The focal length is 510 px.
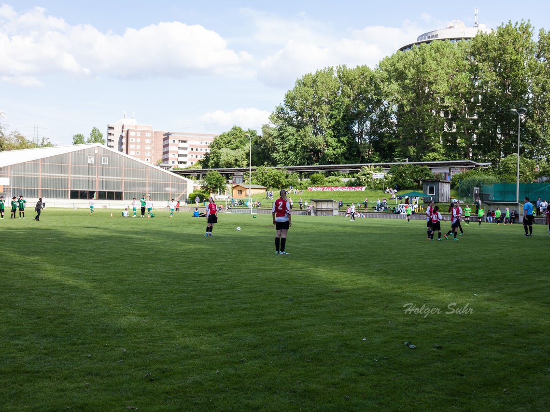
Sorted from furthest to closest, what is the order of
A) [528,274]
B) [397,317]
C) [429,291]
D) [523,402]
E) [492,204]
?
1. [492,204]
2. [528,274]
3. [429,291]
4. [397,317]
5. [523,402]

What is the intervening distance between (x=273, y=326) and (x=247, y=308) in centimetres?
110

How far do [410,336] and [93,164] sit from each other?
75196mm

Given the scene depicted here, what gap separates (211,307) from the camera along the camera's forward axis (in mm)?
7838

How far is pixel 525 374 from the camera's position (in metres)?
5.10

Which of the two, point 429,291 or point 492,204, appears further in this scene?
point 492,204

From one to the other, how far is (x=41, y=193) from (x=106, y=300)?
69.3m

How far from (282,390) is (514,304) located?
5.34m

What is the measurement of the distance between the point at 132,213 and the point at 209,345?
47.3 m

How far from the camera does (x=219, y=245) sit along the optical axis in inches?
711

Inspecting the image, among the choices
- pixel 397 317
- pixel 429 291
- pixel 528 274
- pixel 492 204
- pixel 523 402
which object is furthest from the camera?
pixel 492 204

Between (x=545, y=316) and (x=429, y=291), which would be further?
(x=429, y=291)

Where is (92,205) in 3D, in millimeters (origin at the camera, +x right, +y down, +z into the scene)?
(-17524, -20, 49503)

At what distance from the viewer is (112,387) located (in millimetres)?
4651

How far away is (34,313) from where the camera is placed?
7240 millimetres

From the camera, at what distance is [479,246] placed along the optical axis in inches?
762

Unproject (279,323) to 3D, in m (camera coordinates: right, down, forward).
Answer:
(0.07, 1.59, 6.90)

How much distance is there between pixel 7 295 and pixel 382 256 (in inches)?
393

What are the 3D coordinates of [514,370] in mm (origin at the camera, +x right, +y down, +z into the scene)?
(2468, 1691, 5223)

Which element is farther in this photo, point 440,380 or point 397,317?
point 397,317

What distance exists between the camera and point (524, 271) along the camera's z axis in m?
12.2

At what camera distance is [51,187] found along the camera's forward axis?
72.0m

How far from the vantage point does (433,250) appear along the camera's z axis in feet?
57.7
